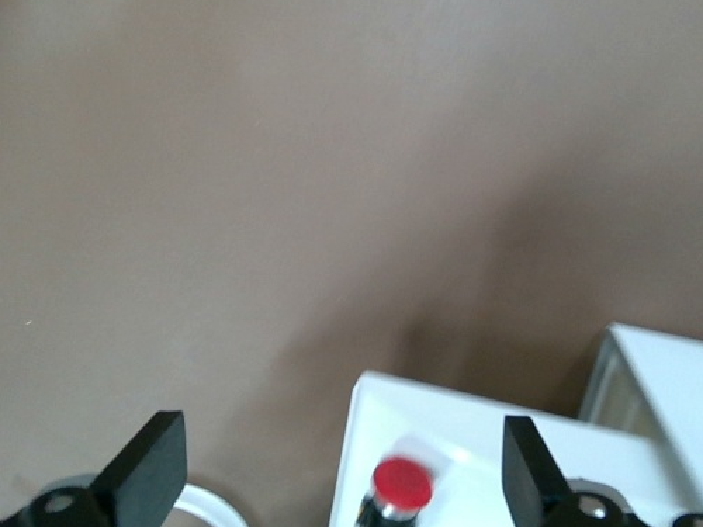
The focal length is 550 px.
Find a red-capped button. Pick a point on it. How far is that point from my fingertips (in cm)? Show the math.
Where the fingertips would meet: at (348, 429), depth ≈ 16.4 cm
Red-capped button: at (401, 481), depth ≈ 33.5 cm
Ahead = object depth - fingertip depth = 33.5 - 16.4 = 17.1 cm
Right of the fingertips ≈ 2.1 cm
Down from the fingertips ≈ 9.5 cm
Straight-line distance = sqrt(ahead^2 + right^2 + down^2) = sqrt(17.1^2 + 2.1^2 + 9.5^2) = 19.7 cm
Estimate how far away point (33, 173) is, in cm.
49.5
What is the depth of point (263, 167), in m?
0.46
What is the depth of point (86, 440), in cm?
58.1
